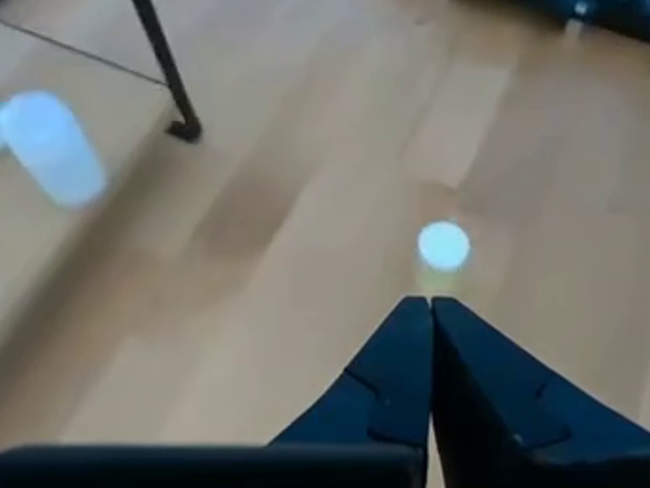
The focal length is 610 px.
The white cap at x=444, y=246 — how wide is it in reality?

0.027 metres

